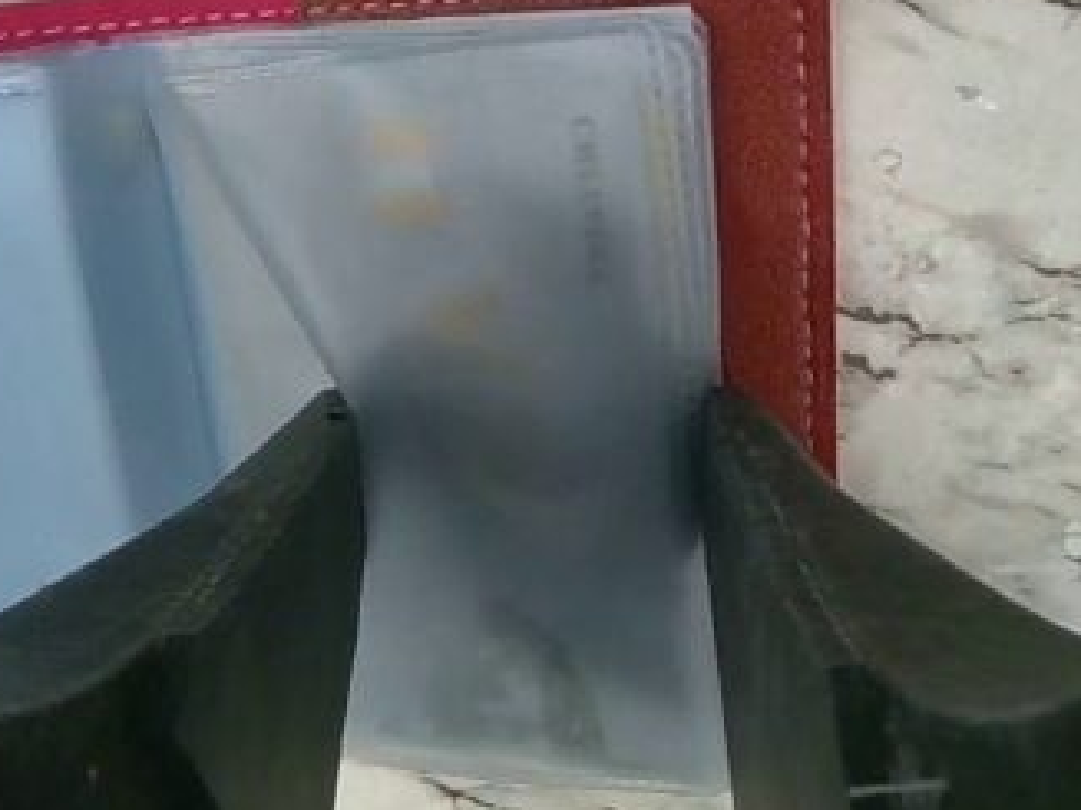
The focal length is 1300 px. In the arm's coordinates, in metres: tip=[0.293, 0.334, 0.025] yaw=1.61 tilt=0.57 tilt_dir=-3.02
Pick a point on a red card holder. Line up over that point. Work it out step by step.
Red card holder: pixel (758, 1)
Spot straight below the gripper: (544, 420)
Offset right in the picture ≈ 0.024 m
Offset up in the picture ≈ 0.047 m
Picture right, in the arm's axes = (cos(yaw), sin(yaw)) = (cos(1.61), sin(1.61)) = (-0.039, 0.999)
Picture up, in the arm's axes = (-sin(yaw), cos(yaw)) = (-0.999, -0.039)
Move = offset right × picture right + offset up × picture up = 0.024 × (-0.039, 0.999) + 0.047 × (-0.999, -0.039) = (-0.048, 0.022) m
Goal = tip + move = (0.293, 0.334) + (-0.048, 0.022) = (0.245, 0.356) m
Distance to move = √((-0.048)² + 0.022²) = 0.053 m
Already lined up (within 0.02 m)? 0.053 ≥ 0.02, so no
